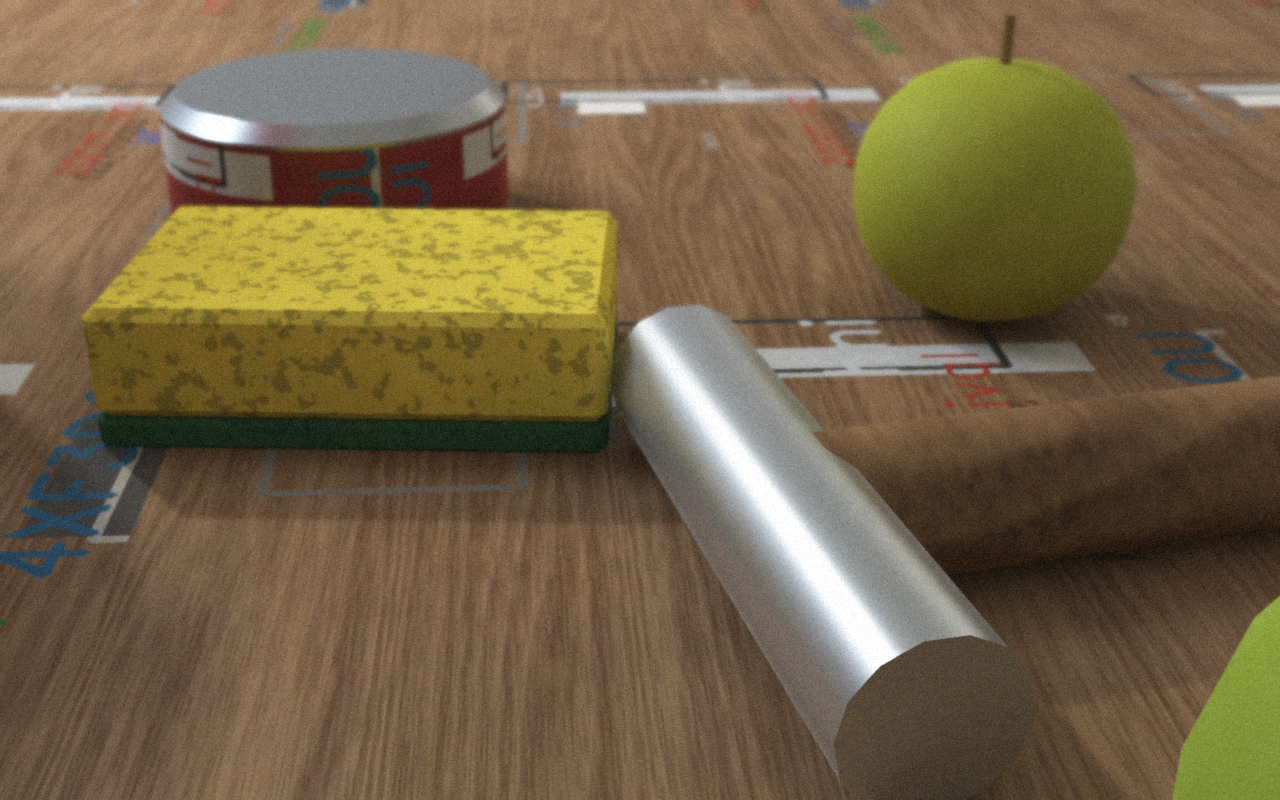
How far back is the can at (337, 133) relative to the sponge at (361, 331), as seen by the camera in centimeters? A rough figure will do. Use a full sentence.
Answer: The depth offset of the can at (337, 133) relative to the sponge at (361, 331) is 8 centimeters.
How far is the spot at (525, 299) to the can at (337, 133) in centimeters? A rough figure will do. Use a full sentence.
Answer: The distance separating the spot at (525, 299) and the can at (337, 133) is roughly 10 centimeters.
The spot at (423, 24) nearer to the lens than the spot at (606, 627)?
Answer: no
i need the depth for the spot at (525, 299)
Answer in centimeters. A rough figure will do. Use a full sentence.
Answer: Relative to the camera, the spot at (525, 299) sits at a depth of 29 centimeters.
